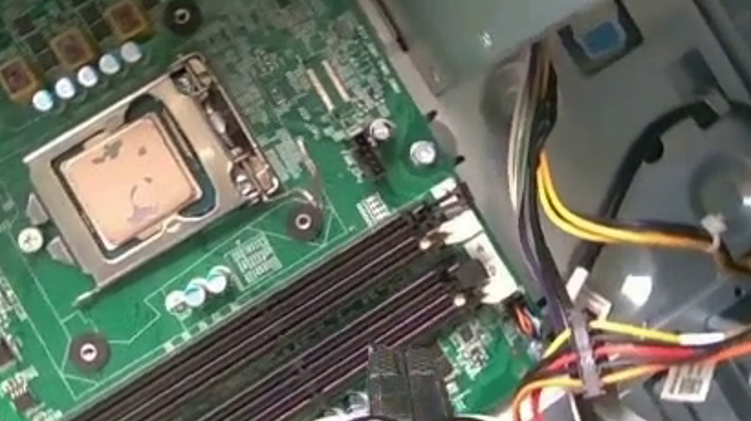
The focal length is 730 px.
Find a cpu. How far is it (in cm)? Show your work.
Location: (138, 180)
Endpoints: (81, 210), (178, 151)
Span in pixels = √((178 - 81)² + (210 - 151)²) = 114 px
Real span ≈ 3.3 cm
Depth = focal length × real span / span in pixels = 730 × 3.3 / 114 = 21.1 cm
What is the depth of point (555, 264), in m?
0.241
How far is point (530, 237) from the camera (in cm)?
22.4
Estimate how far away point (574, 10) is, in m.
0.121
